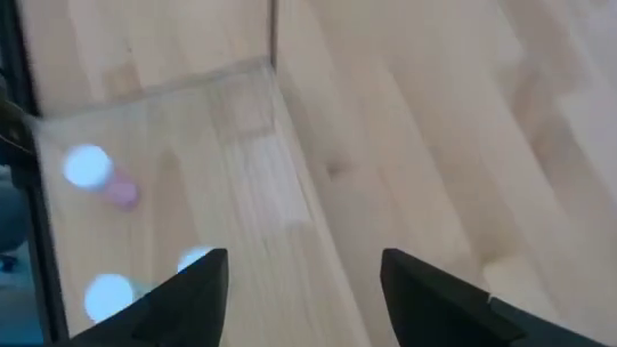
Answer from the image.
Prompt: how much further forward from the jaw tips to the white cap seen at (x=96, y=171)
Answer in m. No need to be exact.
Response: roughly 0.12 m

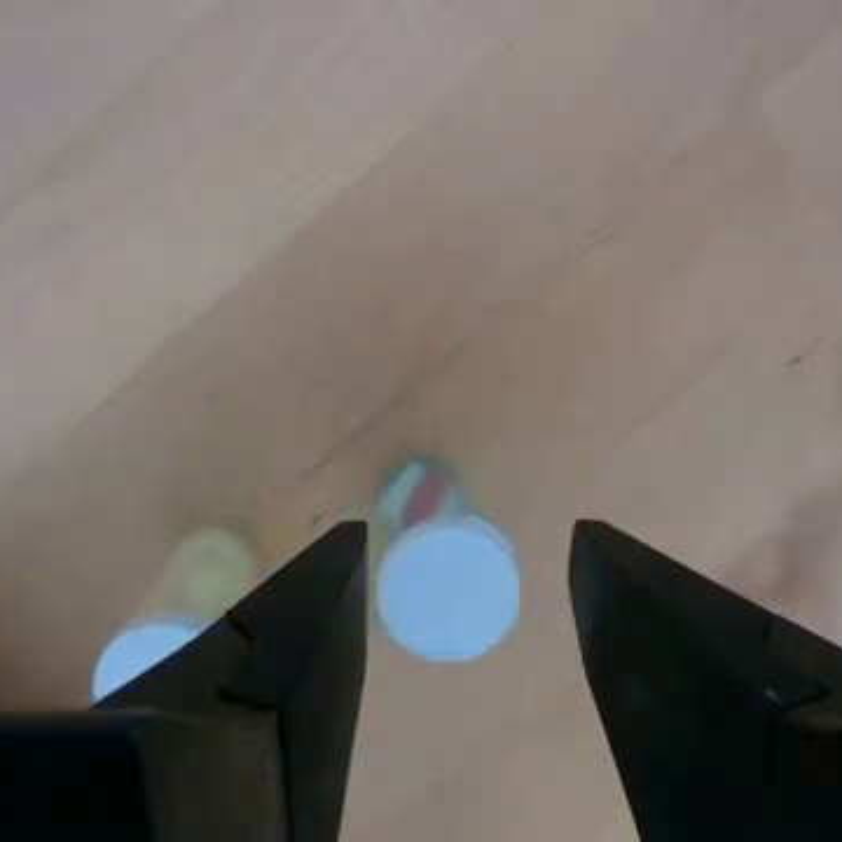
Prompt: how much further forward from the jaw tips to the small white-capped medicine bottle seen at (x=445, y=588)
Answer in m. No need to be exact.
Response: roughly 0.02 m

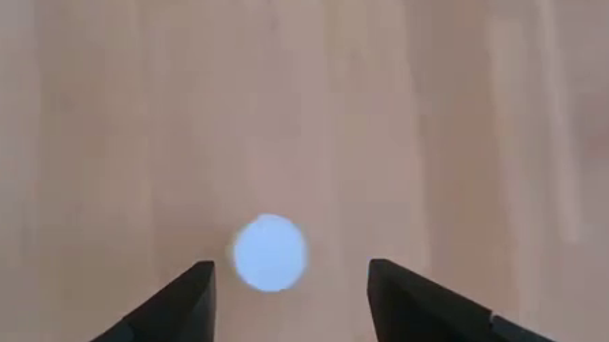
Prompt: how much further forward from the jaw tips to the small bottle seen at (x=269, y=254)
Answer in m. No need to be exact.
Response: roughly 0.04 m

